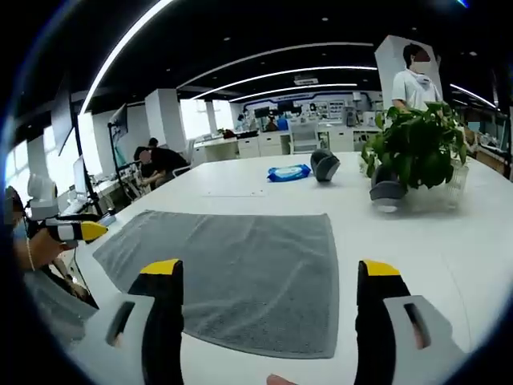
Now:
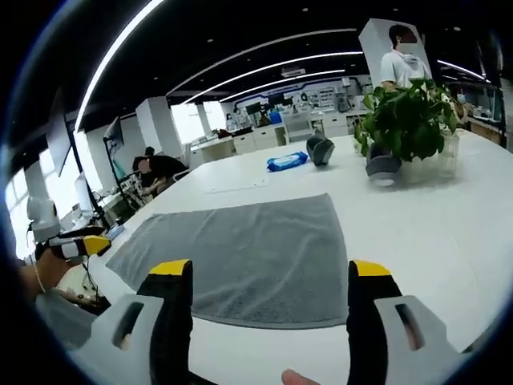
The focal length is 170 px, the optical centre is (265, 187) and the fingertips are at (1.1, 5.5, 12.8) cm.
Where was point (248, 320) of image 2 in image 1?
[228, 341]
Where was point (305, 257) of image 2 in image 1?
[296, 284]
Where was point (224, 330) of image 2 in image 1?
[201, 347]
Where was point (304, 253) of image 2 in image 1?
[295, 278]
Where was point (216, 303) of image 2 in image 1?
[196, 318]
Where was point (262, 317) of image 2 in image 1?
[242, 340]
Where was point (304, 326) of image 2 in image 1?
[285, 356]
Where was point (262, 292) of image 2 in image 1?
[246, 314]
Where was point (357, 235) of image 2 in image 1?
[353, 265]
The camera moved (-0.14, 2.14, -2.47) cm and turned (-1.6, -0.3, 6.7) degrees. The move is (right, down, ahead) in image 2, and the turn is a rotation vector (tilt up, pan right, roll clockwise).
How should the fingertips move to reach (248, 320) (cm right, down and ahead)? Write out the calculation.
Same point in image 1: (228, 341)
Lens distortion: too large to triangulate
Depth ≈ 18.6 cm
Right of the camera ≈ -2.3 cm
Down from the camera ≈ 18.8 cm
From the fingertips = (right, down, depth) - fingertips = (-2.3, 18.8, 18.6) - (1.1, 5.5, 12.8) = (-3.4, 13.3, 5.8) cm
Between the fingers? no
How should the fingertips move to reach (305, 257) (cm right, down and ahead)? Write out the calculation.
Same point in image 1: (296, 284)
Lens distortion: too large to triangulate
Depth ≈ 27.1 cm
Right of the camera ≈ 7.1 cm
Down from the camera ≈ 12.1 cm
From the fingertips = (right, down, depth) - fingertips = (7.1, 12.1, 27.1) - (1.1, 5.5, 12.8) = (6.0, 6.6, 14.3) cm
Between the fingers? no
